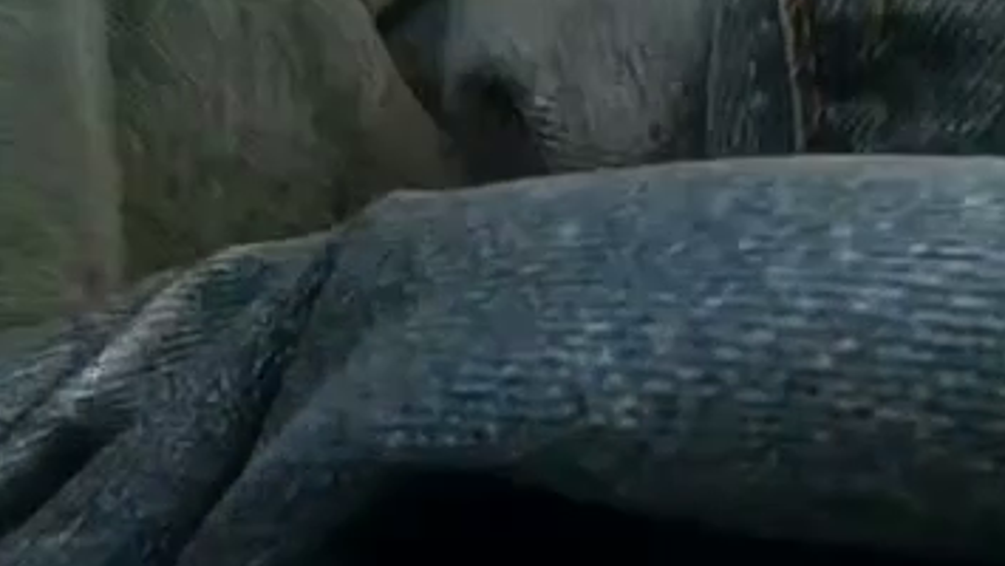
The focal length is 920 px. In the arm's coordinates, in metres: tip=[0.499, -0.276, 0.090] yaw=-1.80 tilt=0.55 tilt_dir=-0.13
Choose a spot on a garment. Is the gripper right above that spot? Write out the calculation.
Garment: at (983, 352)
Spot straight below the gripper: (696, 527)
Offset right in the image ≈ 0.016 m
Offset up in the image ≈ 0.010 m
Image right, in the arm's axes = (cos(yaw), sin(yaw)) = (cos(-1.80), sin(-1.80)) = (-0.227, -0.974)
Image up, in the arm's axes = (-sin(yaw), cos(yaw)) = (0.974, -0.227)
Move = offset right × image right + offset up × image up = 0.016 × (-0.227, -0.974) + 0.010 × (0.974, -0.227) = (0.006, -0.018) m
Goal = tip + move = (0.499, -0.276) + (0.006, -0.018) = (0.505, -0.294) m
Distance to move = √(0.006² + (-0.018)²) = 0.019 m
Lined up (within 0.02 m)? 0.019 < 0.02, so yes
